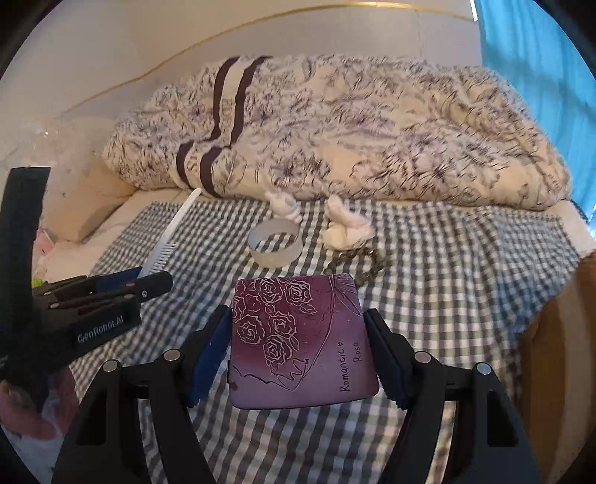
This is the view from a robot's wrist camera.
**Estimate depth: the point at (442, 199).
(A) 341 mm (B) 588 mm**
A

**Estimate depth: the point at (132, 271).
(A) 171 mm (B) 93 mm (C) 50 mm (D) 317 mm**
A

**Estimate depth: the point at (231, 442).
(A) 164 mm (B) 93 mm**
A

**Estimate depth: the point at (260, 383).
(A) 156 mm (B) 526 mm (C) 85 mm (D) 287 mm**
C

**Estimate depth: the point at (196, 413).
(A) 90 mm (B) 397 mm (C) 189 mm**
C

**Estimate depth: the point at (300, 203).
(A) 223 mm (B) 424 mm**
B

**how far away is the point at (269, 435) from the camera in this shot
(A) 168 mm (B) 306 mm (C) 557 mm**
A

